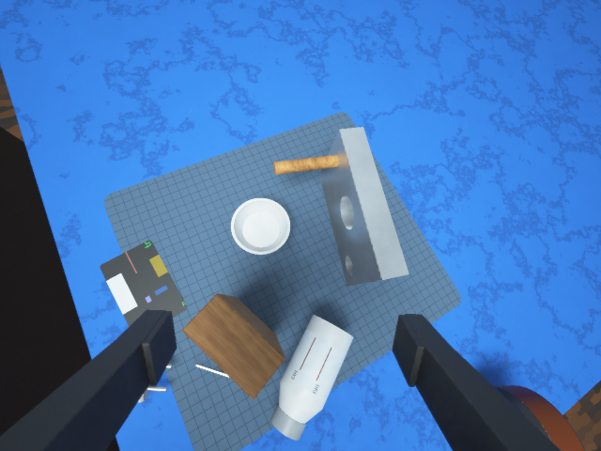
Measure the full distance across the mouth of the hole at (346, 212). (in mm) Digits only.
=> 35
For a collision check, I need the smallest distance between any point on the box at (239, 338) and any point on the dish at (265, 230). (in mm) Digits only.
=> 46
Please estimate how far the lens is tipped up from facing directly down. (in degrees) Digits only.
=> 18
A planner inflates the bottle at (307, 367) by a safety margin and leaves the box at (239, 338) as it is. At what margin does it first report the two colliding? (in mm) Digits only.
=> 22
